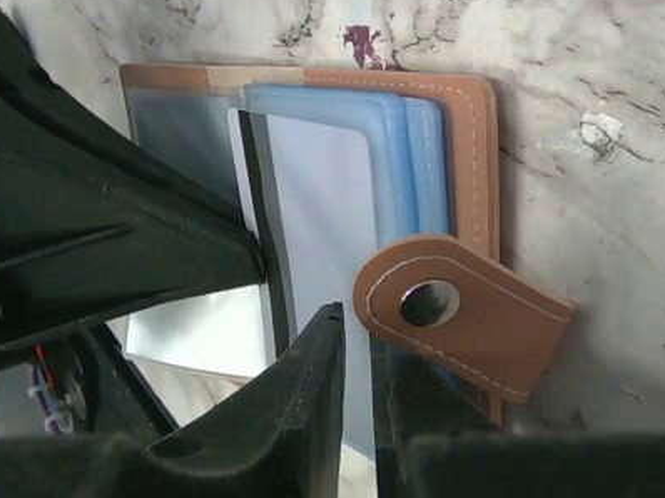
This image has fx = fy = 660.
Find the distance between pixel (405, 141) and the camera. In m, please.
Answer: 0.129 metres
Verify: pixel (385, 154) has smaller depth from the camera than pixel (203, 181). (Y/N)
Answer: Y
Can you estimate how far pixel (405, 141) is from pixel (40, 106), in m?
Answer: 0.105 metres
